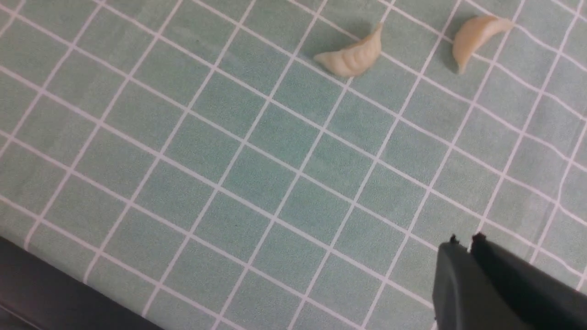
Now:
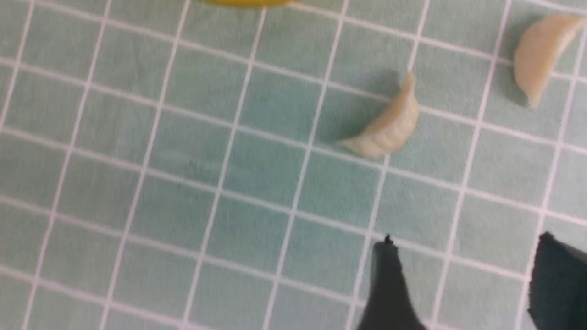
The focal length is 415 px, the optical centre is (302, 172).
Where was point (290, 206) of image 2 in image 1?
[267, 94]
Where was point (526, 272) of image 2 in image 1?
[429, 185]
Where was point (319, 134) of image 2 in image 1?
[303, 50]
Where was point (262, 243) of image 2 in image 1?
[238, 115]
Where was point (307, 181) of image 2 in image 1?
[285, 79]
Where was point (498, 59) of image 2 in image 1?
[443, 36]
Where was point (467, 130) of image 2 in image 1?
[411, 77]
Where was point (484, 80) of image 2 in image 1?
[430, 47]
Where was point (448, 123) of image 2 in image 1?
[399, 68]
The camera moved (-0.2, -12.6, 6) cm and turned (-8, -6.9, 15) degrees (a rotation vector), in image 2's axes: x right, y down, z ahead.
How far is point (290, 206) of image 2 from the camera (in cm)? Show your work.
Same point in image 1: (267, 94)
Lens distortion: small
With the camera's turn undone = (267, 94) rotated by (8, 6.9, -15) degrees = (289, 39)
Disparity in y = 39 - 206 = -167 px
Pixels from centre = 39 - 172 = -133 px
Depth = (focal length * move down - pixels from centre * move ahead) / disparity = (415 * (-12.6) - (-133) * 6) / (-167) = (-5229 - (-798)) / (-167) = -4431 / (-167) = 26.5 cm
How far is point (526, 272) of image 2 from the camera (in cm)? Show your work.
Same point in image 1: (429, 185)
Lens distortion: small
With the camera's turn undone = (429, 185) rotated by (8, 6.9, -15) degrees = (479, 85)
Disparity in y = 85 - 272 = -187 px
Pixels from centre = 85 - 172 = -87 px
Depth = (focal length * move down - pixels from centre * move ahead) / disparity = (415 * (-12.6) - (-87) * 6) / (-187) = (-5229 - (-522)) / (-187) = -4707 / (-187) = 25.2 cm
